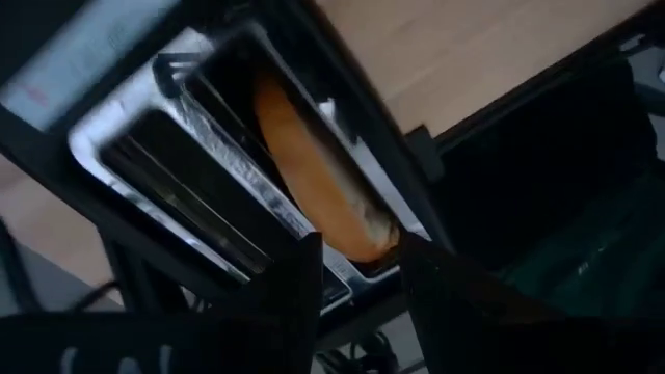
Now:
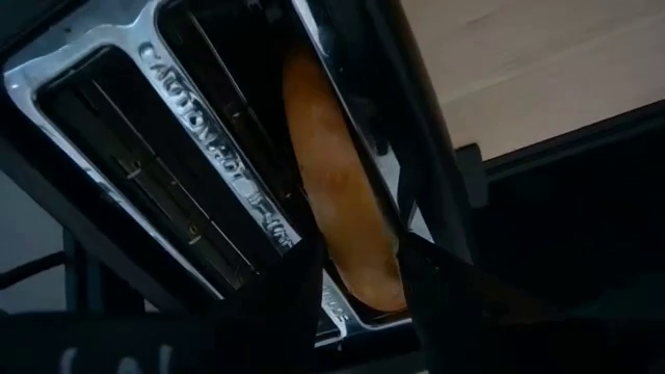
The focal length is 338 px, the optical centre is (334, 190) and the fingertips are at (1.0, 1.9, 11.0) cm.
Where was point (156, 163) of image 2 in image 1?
[182, 188]
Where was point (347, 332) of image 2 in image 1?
[354, 290]
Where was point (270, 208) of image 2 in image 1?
[282, 203]
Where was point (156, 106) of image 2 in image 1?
[185, 142]
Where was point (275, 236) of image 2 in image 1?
[292, 226]
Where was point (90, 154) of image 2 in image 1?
[138, 187]
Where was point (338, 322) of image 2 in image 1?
[346, 281]
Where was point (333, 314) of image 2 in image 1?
[341, 275]
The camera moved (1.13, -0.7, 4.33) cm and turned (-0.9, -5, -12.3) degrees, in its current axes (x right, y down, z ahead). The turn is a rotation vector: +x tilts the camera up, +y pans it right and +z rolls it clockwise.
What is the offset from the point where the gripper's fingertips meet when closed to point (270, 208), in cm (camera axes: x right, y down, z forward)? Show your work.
Same point in image 1: (282, 203)
Lens distortion: small
Without the rotation = (282, 203) rotated by (0.9, 5, 12.3) degrees = (311, 189)
Disparity in x = 311 - 270 = 41 px
Pixels from centre = 311 - 334 = -23 px
Depth = (focal length * move right - pixels from centre * move ahead) / disparity = (338 * 1.13 - (-23) * 4.33) / 41 = (381.94 - (-99.59)) / 41 = 481.53 / 41 = 11.7 cm
Right of the camera = (x - centre x) * depth / focal length = (270 - 334) * 11.7 / 338 = -2.2 cm
Down from the camera = (y - centre y) * depth / focal length = (208 - 190) * 11.7 / 338 = 0.6 cm
From the fingertips = (right, down, depth) - fingertips = (-2.2, 0.6, 11.7) - (1.0, 1.9, 11.0) = (-3.2, -1.3, 0.7) cm
Is that point where the fingertips would close? maybe
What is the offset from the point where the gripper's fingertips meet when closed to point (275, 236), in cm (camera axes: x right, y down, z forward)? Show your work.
Same point in image 1: (292, 226)
Lens distortion: small
Without the rotation = (292, 226) rotated by (0.9, 5, 12.3) degrees = (315, 214)
Disparity in x = 315 - 275 = 40 px
Pixels from centre = 315 - 334 = -19 px
Depth = (focal length * move right - pixels from centre * move ahead) / disparity = (338 * 1.13 - (-19) * 4.33) / 40 = (381.94 - (-82.27)) / 40 = 464.21 / 40 = 11.6 cm
Right of the camera = (x - centre x) * depth / focal length = (275 - 334) * 11.6 / 338 = -2.0 cm
Down from the camera = (y - centre y) * depth / focal length = (236 - 190) * 11.6 / 338 = 1.6 cm
From the fingertips = (right, down, depth) - fingertips = (-2.0, 1.6, 11.6) - (1.0, 1.9, 11.0) = (-3.0, -0.3, 0.6) cm
Is that point where the fingertips would close? maybe
